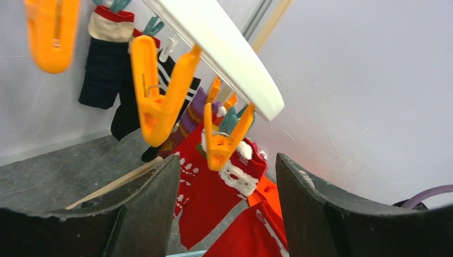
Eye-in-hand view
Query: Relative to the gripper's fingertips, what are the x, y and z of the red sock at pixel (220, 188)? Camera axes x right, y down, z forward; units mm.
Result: (-11, 64, 172)
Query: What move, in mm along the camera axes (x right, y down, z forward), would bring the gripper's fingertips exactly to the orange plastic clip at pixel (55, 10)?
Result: (-75, -71, -49)
